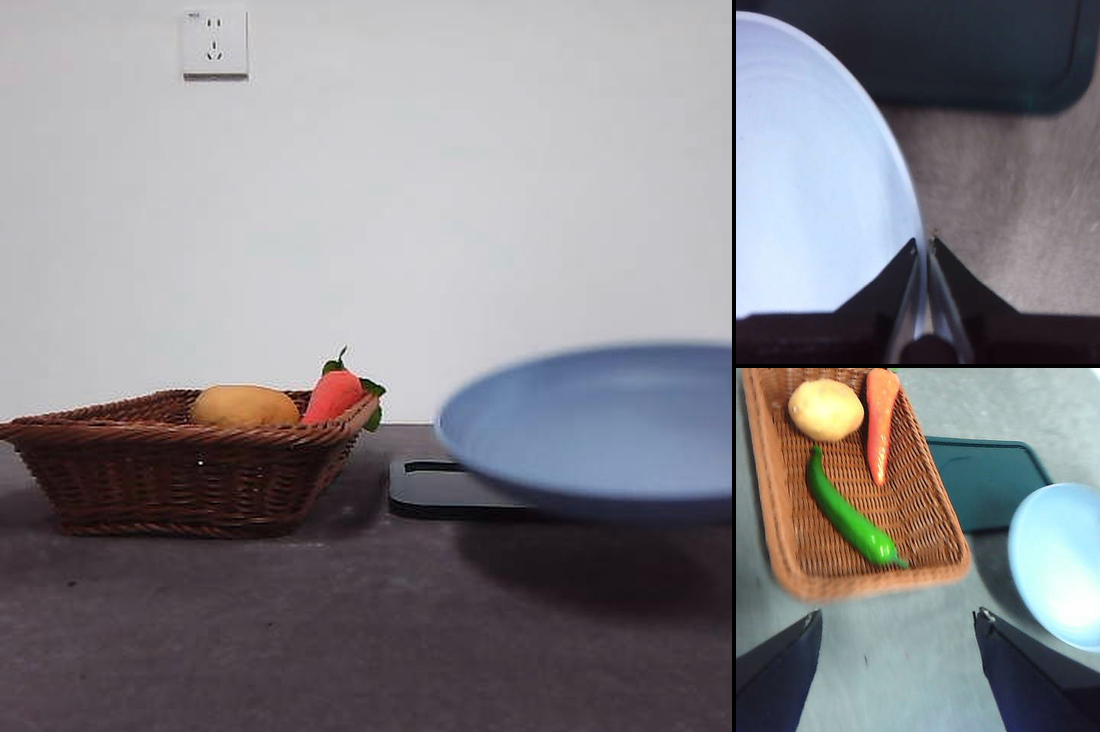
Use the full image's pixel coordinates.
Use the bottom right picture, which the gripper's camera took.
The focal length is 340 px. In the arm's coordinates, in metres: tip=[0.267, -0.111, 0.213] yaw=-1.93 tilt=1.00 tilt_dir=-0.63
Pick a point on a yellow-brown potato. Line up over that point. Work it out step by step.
Yellow-brown potato: pixel (826, 410)
Going straight down, the gripper lands at: (809, 708)
Gap right in the picture ≈ -0.035 m (as if seen from straight overhead; perspective puts the point's pixel right of the landing spot)
Gap up in the picture ≈ 0.279 m
Picture right, in the arm's axes = (cos(yaw), sin(yaw)) = (cos(-1.93), sin(-1.93)) = (-0.352, -0.936)
Picture up, in the arm's axes = (-sin(yaw), cos(yaw)) = (0.936, -0.352)
Move = gap right * picture right + gap up * picture up = -0.035 * (-0.352, -0.936) + 0.279 * (0.936, -0.352) = (0.273, -0.065) m
Goal = tip + move = (0.267, -0.111) + (0.273, -0.065) = (0.540, -0.176) m
Length of the move = sqrt(0.273^2 + (-0.065)^2) = 0.281 m
Lined up to begin with (within 0.02 m)? 0.281 >= 0.02, so no
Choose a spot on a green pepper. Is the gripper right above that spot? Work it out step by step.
Green pepper: pixel (850, 512)
Going straight down, the gripper lands at: (809, 708)
Gap right in the picture ≈ 0.008 m
Gap up in the picture ≈ 0.178 m
Picture right, in the arm's axes = (cos(yaw), sin(yaw)) = (cos(-1.93), sin(-1.93)) = (-0.352, -0.936)
Picture up, in the arm's axes = (-sin(yaw), cos(yaw)) = (0.936, -0.352)
Move = gap right * picture right + gap up * picture up = 0.008 * (-0.352, -0.936) + 0.178 * (0.936, -0.352) = (0.164, -0.070) m
Goal = tip + move = (0.267, -0.111) + (0.164, -0.070) = (0.431, -0.181) m
Length of the move = sqrt(0.164^2 + (-0.070)^2) = 0.178 m
Lined up (within 0.02 m)? 0.178 >= 0.02, so no
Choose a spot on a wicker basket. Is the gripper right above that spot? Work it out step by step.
Wicker basket: pixel (766, 481)
Going straight down, the gripper lands at: (809, 708)
Gap right in the picture ≈ -0.074 m
Gap up in the picture ≈ 0.174 m
Picture right, in the arm's axes = (cos(yaw), sin(yaw)) = (cos(-1.93), sin(-1.93)) = (-0.352, -0.936)
Picture up, in the arm's axes = (-sin(yaw), cos(yaw)) = (0.936, -0.352)
Move = gap right * picture right + gap up * picture up = -0.074 * (-0.352, -0.936) + 0.174 * (0.936, -0.352) = (0.189, 0.008) m
Goal = tip + move = (0.267, -0.111) + (0.189, 0.008) = (0.456, -0.103) m
Length of the move = sqrt(0.189^2 + 0.008^2) = 0.189 m
Lined up (within 0.02 m)? 0.189 >= 0.02, so no
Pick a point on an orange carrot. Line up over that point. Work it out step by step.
Orange carrot: pixel (882, 421)
Going straight down, the gripper lands at: (809, 708)
Gap right in the picture ≈ 0.029 m
Gap up in the picture ≈ 0.304 m
Picture right, in the arm's axes = (cos(yaw), sin(yaw)) = (cos(-1.93), sin(-1.93)) = (-0.352, -0.936)
Picture up, in the arm's axes = (-sin(yaw), cos(yaw)) = (0.936, -0.352)
Move = gap right * picture right + gap up * picture up = 0.029 * (-0.352, -0.936) + 0.304 * (0.936, -0.352) = (0.274, -0.134) m
Goal = tip + move = (0.267, -0.111) + (0.274, -0.134) = (0.541, -0.245) m
Length of the move = sqrt(0.274^2 + (-0.134)^2) = 0.305 m
Lined up to begin with (within 0.02 m)? 0.305 >= 0.02, so no
